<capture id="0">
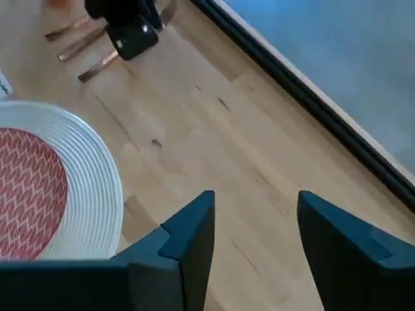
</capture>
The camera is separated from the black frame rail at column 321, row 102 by 412 mm.
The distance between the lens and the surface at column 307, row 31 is 1420 mm.
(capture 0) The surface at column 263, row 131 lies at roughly 418 mm from the camera.
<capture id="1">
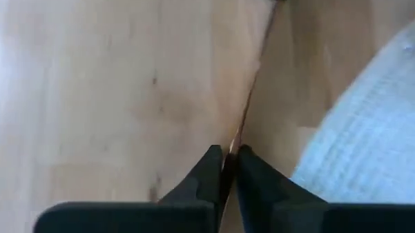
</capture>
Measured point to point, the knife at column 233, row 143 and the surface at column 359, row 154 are 54 mm apart.
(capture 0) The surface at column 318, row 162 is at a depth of 397 mm.
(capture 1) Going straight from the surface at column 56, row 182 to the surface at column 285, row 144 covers 98 mm.
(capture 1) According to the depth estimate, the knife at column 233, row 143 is 96 mm from the camera.
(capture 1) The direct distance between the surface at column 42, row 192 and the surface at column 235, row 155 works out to 82 mm.
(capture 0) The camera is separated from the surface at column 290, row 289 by 352 mm.
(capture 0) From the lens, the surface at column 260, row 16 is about 1479 mm away.
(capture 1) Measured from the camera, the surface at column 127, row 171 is 94 mm away.
